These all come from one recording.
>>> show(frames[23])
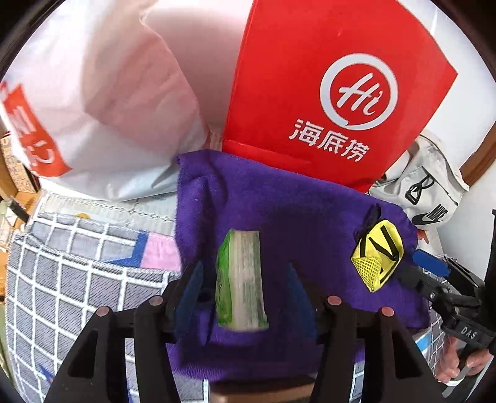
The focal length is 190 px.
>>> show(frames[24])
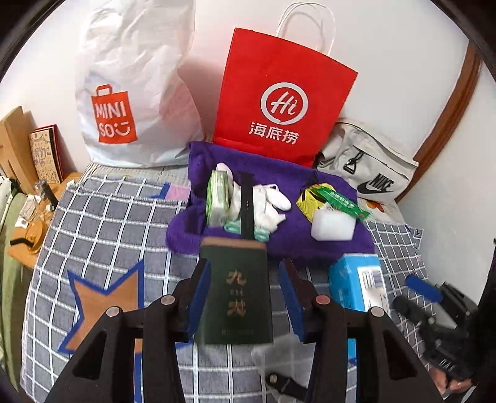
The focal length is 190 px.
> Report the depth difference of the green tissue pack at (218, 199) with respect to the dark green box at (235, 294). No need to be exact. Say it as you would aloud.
seventy-five millimetres
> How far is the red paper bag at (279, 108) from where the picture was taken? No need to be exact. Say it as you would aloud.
three hundred one millimetres
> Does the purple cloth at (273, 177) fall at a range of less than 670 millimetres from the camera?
yes
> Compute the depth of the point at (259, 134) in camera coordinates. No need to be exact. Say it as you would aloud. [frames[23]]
one hundred eighty-six millimetres
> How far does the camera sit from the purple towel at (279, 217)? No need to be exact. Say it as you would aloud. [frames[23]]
two hundred eighteen millimetres
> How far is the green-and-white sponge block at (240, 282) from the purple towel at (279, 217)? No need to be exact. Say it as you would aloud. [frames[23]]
one hundred thirteen millimetres
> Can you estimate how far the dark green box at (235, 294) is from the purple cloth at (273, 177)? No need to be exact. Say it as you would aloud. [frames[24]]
two hundred sixty-nine millimetres
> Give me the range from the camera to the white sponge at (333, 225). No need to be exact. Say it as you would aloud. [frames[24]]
three hundred three millimetres
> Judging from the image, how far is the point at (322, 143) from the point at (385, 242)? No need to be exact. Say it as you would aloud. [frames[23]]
one hundred seventy-one millimetres
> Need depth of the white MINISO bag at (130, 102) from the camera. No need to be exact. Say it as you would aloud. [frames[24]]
one hundred ninety-three millimetres
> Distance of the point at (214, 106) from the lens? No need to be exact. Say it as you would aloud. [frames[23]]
two hundred forty-one millimetres
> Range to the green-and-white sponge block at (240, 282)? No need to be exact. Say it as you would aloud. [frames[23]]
one hundred twenty-three millimetres
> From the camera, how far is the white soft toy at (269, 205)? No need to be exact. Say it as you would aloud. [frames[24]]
three hundred fifteen millimetres
